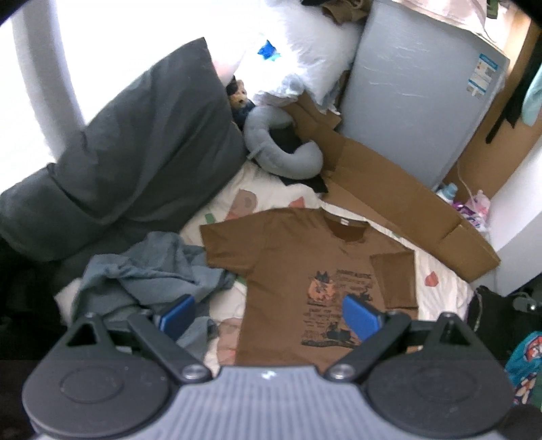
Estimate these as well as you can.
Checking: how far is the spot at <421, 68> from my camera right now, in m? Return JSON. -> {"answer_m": 0.478}
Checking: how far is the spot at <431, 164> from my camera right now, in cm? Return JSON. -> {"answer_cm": 64.3}
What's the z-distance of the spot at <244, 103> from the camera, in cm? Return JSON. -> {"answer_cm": 70.7}
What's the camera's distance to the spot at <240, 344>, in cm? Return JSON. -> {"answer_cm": 55.9}
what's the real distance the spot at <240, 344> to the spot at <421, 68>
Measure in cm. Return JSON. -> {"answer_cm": 87.1}
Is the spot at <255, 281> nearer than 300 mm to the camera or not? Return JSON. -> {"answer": false}
